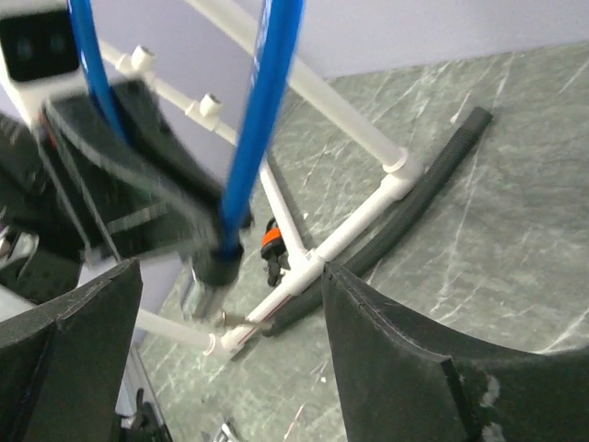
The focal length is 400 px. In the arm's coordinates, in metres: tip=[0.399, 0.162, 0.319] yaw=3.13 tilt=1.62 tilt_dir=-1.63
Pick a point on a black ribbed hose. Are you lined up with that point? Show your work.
Black ribbed hose: pixel (305, 303)
Spot straight below the gripper: (555, 434)
Error right in the image ≈ -0.205 m
Error up in the image ≈ 0.200 m
Image right, in the arm's axes = (cos(yaw), sin(yaw)) = (cos(3.13), sin(3.13)) = (-1.000, 0.012)
Image up, in the arm's axes = (-sin(yaw), cos(yaw)) = (-0.012, -1.000)
Move = error right · image right + error up · image up = -0.205 · (-1.000, 0.012) + 0.200 · (-0.012, -1.000) = (0.203, -0.202) m
New position = tip + move = (0.399, 0.162) + (0.203, -0.202) = (0.602, -0.040) m
Distance to move = √(0.203² + (-0.202)²) = 0.286 m
Lined up (within 0.02 m)? 0.286 ≥ 0.02, so no
